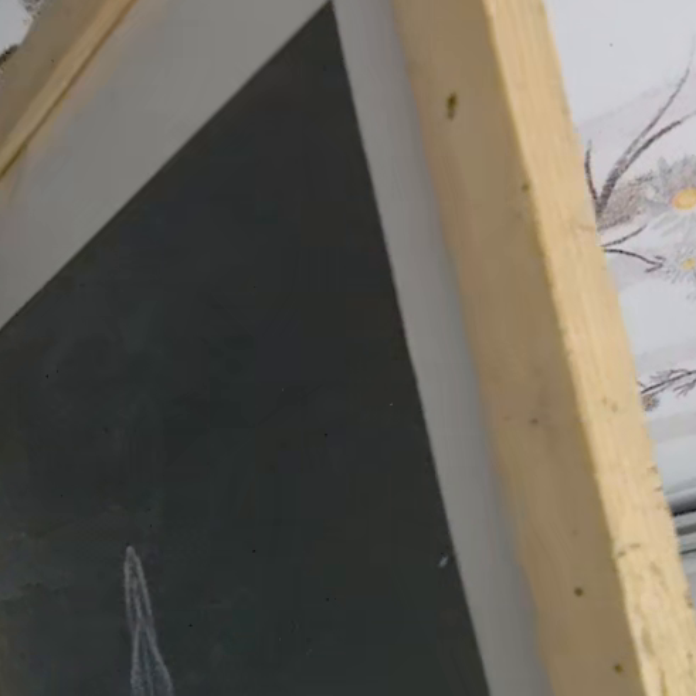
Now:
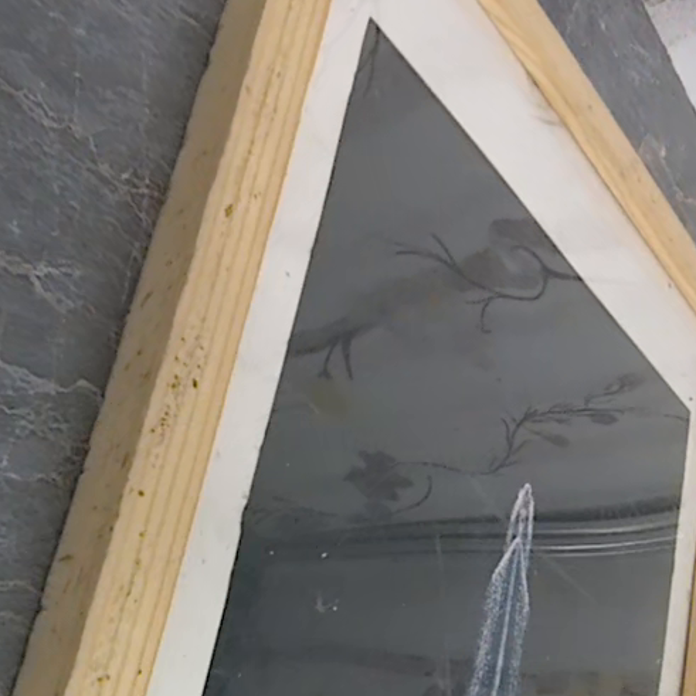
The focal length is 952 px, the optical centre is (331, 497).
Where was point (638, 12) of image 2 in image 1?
hidden
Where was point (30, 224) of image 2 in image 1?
out of view
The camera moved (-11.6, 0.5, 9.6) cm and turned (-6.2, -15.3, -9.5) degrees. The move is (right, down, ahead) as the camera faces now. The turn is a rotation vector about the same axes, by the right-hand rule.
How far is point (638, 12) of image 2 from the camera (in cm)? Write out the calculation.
In image 1: hidden, so can't triangulate
Depth ≈ 46.2 cm
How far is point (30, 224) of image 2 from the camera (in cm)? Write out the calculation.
In image 1: out of view, so can't triangulate
Depth ≈ 21.0 cm
